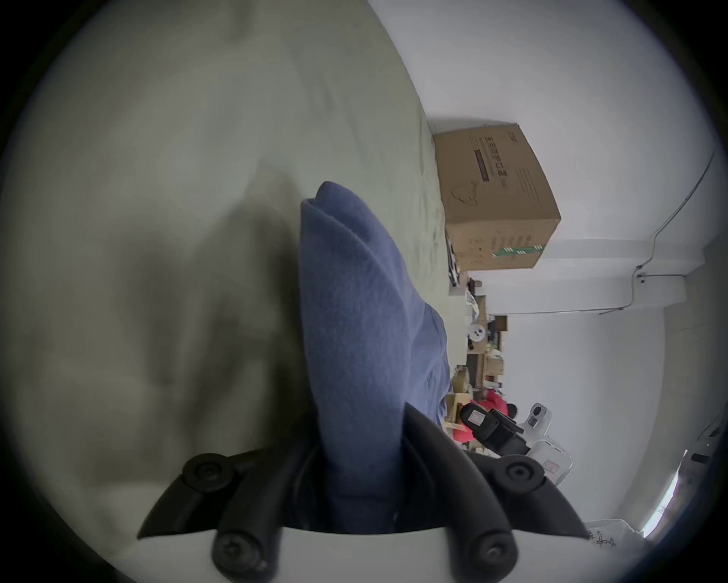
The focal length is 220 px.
From where this photo was taken, how far away is pixel <339, 339>, in millimeters? Tell me briefly.
Answer: Pixel <339, 339> sits about 66 millimeters away.
From where this photo was taken, how far away is pixel <312, 164>, in millimeters? Tell me briefly.
Answer: Pixel <312, 164> sits about 106 millimeters away.
From where this photo was taken, how far away is pixel <345, 177>, in millimeters? Tell me briefly.
Answer: Pixel <345, 177> sits about 138 millimeters away.
From where this photo was taken, how far away is pixel <507, 311>, in millimeters? Tell me briefly.
Answer: Pixel <507, 311> sits about 2642 millimeters away.
From where this photo was taken, how far away is pixel <413, 214>, in millimeters? Tell me briefly.
Answer: Pixel <413, 214> sits about 306 millimeters away.
From where this photo was taken, how far away is pixel <453, 123>, in millimeters? Tell me briefly.
Answer: Pixel <453, 123> sits about 826 millimeters away.
